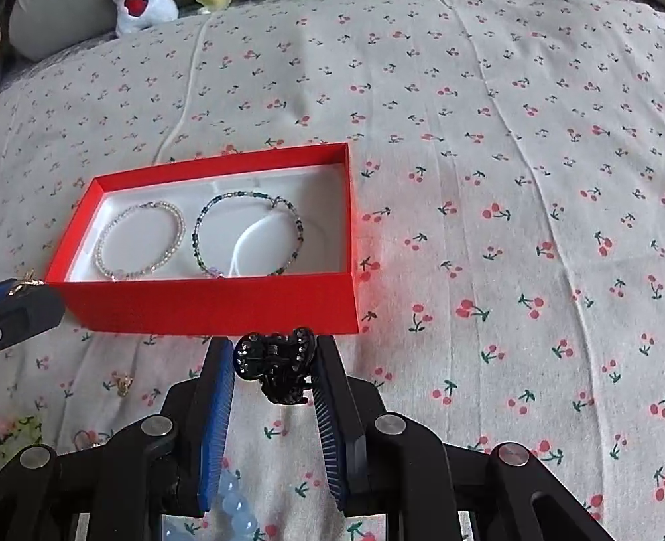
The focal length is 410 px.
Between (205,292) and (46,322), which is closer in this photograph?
(46,322)

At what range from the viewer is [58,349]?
0.224m

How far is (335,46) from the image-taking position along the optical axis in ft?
1.198

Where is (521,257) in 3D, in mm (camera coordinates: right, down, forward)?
(114, -6, 227)

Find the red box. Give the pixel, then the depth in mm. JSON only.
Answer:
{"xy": [205, 304], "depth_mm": 198}

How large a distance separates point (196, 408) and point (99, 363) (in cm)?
18.0

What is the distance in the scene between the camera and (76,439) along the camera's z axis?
7.49 inches

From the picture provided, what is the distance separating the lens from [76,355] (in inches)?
8.79

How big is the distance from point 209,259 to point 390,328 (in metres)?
0.105

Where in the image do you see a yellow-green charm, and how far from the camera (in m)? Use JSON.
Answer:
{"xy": [20, 430], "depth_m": 0.190}

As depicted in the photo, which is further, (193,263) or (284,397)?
(193,263)

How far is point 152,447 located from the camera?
0.227 feet

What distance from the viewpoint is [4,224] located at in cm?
31.4

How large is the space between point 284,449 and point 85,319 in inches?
5.89

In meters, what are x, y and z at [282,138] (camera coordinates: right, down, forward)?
(-0.038, -0.102, 0.304)

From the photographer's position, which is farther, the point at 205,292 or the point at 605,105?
the point at 605,105

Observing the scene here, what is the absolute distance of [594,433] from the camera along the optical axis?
160mm

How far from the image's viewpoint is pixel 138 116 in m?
0.376

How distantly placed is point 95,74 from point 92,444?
17.28 inches
